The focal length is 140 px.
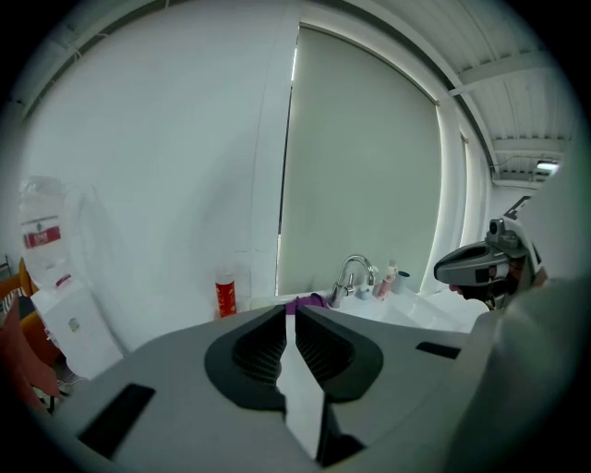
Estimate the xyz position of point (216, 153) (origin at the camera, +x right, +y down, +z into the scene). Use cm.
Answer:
(-25.4, -27.2, 38.2)

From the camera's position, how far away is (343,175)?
0.66m

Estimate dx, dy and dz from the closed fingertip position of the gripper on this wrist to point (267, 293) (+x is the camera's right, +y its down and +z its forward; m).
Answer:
(-0.119, 0.180, 0.436)

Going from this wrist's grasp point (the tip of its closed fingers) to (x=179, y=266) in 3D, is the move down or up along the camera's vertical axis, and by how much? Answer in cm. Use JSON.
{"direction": "down", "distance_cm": 6.1}

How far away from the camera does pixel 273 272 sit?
20.76 inches

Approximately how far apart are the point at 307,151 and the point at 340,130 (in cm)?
23.2

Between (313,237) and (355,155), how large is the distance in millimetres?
497

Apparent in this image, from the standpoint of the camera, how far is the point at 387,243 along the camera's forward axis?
84.0 centimetres

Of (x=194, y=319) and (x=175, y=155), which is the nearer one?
(x=175, y=155)

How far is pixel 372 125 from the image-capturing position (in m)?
0.62

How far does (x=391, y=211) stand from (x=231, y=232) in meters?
0.93

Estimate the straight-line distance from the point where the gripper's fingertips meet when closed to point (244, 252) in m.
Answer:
0.42

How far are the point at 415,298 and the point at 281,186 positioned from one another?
918 mm

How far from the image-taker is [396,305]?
1.931 feet

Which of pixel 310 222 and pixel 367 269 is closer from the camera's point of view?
pixel 367 269

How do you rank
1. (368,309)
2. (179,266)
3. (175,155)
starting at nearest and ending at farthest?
(175,155)
(179,266)
(368,309)

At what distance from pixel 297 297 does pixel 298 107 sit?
866mm

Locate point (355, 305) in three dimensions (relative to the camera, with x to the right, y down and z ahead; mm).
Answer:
(282, 314, 571)

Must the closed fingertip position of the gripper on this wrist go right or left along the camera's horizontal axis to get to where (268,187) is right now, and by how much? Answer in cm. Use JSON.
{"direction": "left", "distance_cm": 9.5}

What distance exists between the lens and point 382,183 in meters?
0.73

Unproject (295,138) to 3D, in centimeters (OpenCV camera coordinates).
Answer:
(0.7, -45.9, 56.7)

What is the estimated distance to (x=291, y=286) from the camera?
0.75m

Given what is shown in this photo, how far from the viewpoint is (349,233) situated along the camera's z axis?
0.75 metres

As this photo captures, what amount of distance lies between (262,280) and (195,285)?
27.9 cm

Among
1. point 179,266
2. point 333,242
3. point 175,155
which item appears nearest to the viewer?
point 175,155

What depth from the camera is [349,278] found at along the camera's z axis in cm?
60.3

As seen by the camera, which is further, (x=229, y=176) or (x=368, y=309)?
(x=368, y=309)
